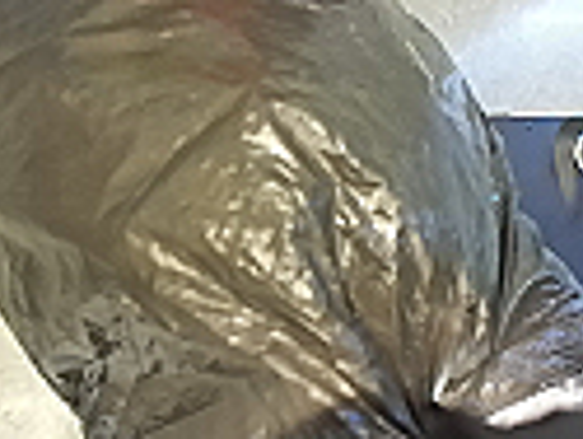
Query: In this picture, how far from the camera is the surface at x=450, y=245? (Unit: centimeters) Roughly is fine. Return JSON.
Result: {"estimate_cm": 12}
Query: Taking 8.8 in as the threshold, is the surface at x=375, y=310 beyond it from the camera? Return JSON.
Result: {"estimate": false}
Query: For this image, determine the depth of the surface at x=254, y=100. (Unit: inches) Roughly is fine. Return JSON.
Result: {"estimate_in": 5}
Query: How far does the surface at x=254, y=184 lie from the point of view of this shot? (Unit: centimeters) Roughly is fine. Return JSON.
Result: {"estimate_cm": 12}
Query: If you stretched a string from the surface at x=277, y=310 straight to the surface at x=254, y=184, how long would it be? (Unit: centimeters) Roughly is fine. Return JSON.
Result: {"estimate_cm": 4}
